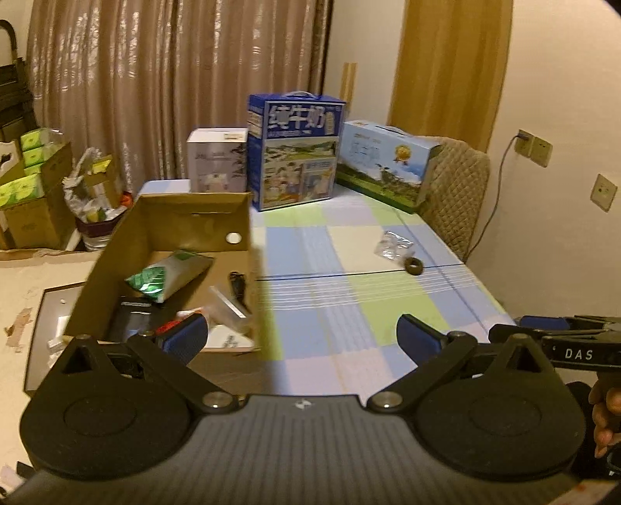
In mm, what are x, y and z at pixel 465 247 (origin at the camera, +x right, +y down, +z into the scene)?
(723, 6, 1142)

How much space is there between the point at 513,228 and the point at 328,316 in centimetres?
91.8

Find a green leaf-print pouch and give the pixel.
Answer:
(167, 274)

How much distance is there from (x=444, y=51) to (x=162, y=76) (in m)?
1.36

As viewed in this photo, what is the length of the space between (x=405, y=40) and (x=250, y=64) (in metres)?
0.97

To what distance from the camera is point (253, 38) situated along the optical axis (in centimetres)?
127.0

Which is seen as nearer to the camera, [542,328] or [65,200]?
[542,328]

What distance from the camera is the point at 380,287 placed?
536 mm

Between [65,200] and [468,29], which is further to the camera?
[65,200]

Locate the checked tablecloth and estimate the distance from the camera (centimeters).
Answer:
[349,295], 51.0 centimeters

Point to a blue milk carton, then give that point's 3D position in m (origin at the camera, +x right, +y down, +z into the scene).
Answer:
(297, 152), at (-0.013, -0.227, 0.677)

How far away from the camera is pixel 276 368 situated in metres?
0.37

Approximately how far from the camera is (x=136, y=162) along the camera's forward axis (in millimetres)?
1523

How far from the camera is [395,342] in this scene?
1.400ft

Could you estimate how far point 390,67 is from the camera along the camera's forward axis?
2.611 ft

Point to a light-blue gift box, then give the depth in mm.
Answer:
(384, 163), 785 mm

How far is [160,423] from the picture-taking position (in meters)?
0.05

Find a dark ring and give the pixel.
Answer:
(414, 266)

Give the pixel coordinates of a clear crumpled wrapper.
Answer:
(392, 243)

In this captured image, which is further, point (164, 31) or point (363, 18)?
point (164, 31)

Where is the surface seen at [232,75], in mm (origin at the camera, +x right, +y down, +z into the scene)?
(-394, -955, 1392)

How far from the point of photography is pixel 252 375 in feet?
0.88

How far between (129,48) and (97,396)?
178.3 cm
